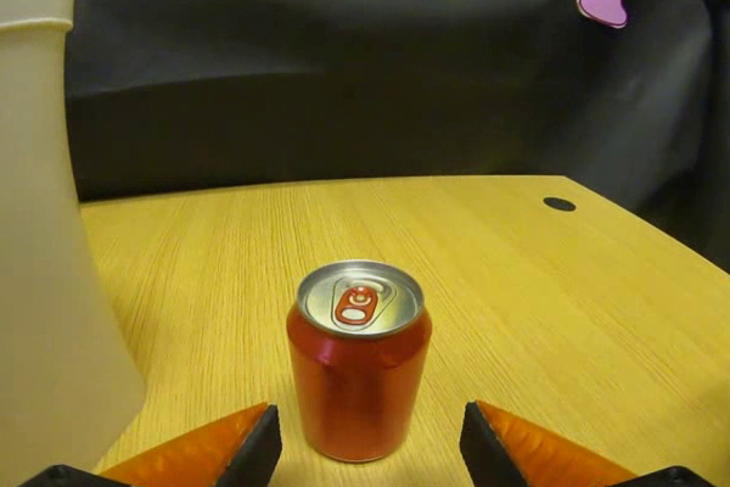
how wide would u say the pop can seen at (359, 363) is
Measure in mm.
Somewhere near 54 mm.

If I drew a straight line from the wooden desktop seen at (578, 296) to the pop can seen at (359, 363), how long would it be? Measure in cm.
Around 27 cm, point to point.

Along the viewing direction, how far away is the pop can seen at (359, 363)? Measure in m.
The depth is 0.14 m.

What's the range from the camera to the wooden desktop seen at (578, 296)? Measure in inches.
That's 13 in.

